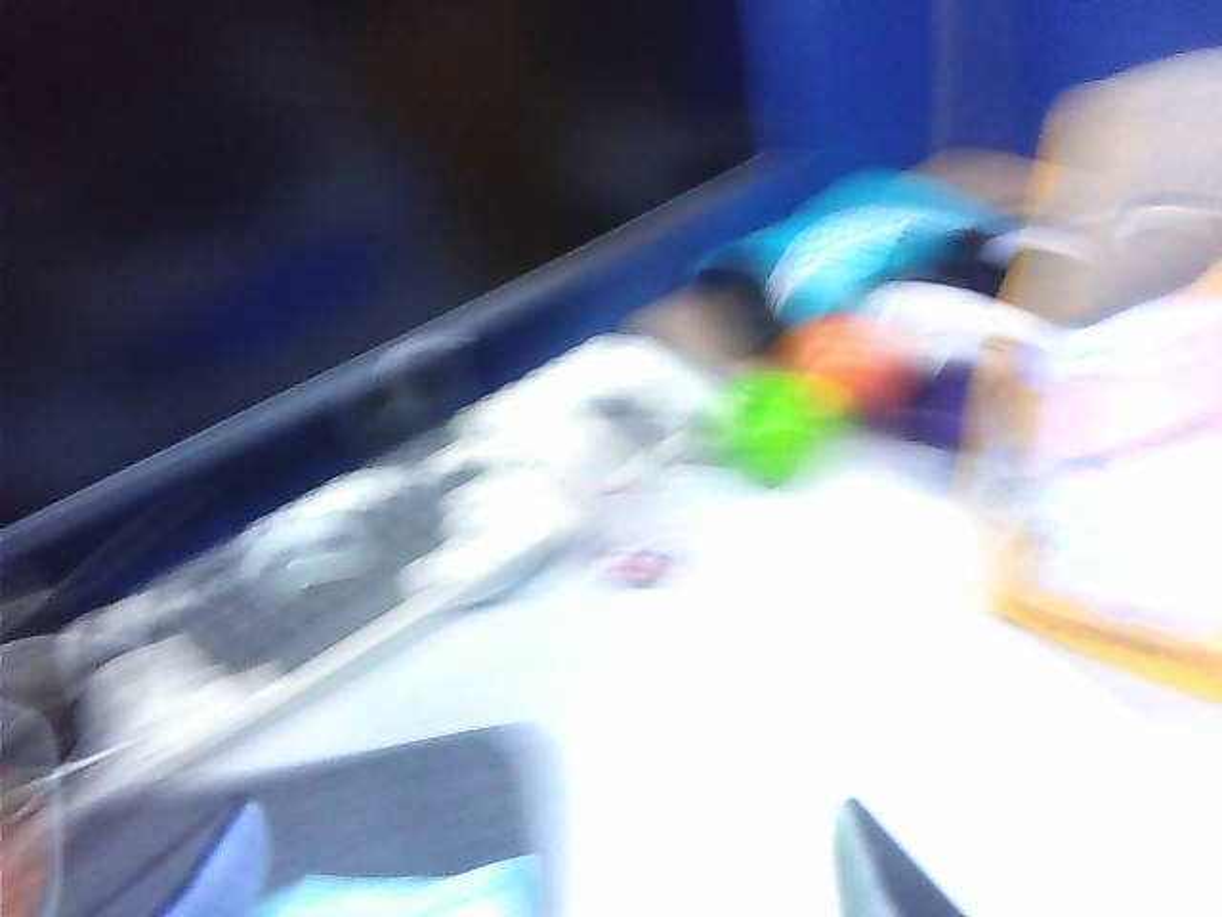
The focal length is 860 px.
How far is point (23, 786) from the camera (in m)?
0.493
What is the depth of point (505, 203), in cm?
51.3
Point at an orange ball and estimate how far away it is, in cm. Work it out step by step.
Position in the image: (854, 352)
Endpoints: (804, 325), (913, 393)
Span in pixels = √((913 - 804)² + (393 - 325)²) = 128 px
Physical span ≈ 10.2 cm
Depth = focal length · physical span / span in pixels = 860 · 10.2 / 128 = 68.5 cm
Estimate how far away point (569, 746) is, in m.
0.495
